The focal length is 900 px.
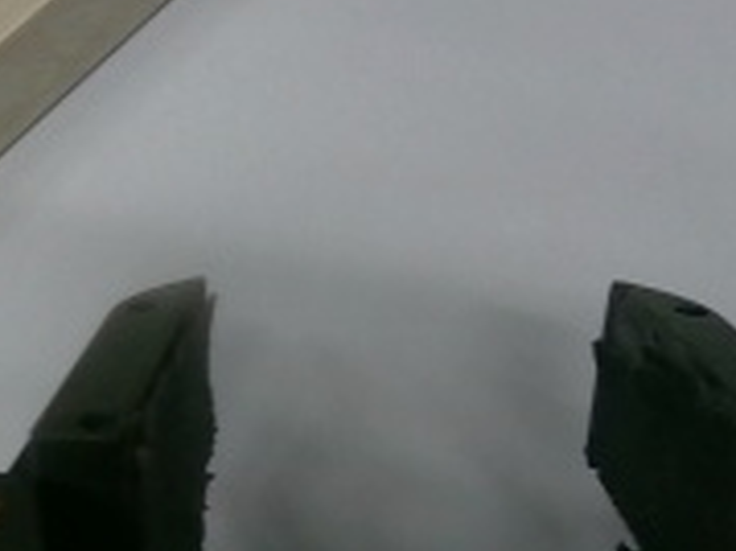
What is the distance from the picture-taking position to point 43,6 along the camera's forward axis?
13.9 centimetres

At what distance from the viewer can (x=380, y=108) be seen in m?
0.15

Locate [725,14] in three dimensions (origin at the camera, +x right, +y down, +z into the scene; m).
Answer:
(0.064, -0.047, 0.167)

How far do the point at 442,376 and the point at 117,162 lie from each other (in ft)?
0.21

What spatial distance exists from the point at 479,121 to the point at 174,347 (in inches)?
3.31

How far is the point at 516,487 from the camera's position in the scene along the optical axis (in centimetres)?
11.9

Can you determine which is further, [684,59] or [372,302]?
[684,59]

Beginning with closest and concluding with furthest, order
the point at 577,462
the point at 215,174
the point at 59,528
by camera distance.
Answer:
the point at 59,528 < the point at 577,462 < the point at 215,174

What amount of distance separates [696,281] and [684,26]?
2.11 inches

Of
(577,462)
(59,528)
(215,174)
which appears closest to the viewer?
(59,528)

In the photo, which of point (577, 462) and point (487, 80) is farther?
point (487, 80)

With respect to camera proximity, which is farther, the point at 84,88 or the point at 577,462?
the point at 84,88

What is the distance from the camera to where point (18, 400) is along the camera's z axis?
0.12 meters

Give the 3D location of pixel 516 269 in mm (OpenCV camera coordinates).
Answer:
(22, -1, 137)

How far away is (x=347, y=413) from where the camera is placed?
0.12m

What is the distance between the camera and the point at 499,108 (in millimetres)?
153

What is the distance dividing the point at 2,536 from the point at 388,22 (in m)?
0.12

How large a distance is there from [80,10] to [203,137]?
2.9cm

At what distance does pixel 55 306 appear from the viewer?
0.13m

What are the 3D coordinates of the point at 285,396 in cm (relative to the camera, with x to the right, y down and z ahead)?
(-1.2, 1.7, 12.4)

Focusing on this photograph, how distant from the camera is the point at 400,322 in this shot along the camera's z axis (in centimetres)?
13.1

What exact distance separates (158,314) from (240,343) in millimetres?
41

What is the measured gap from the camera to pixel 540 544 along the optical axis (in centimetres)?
11.6
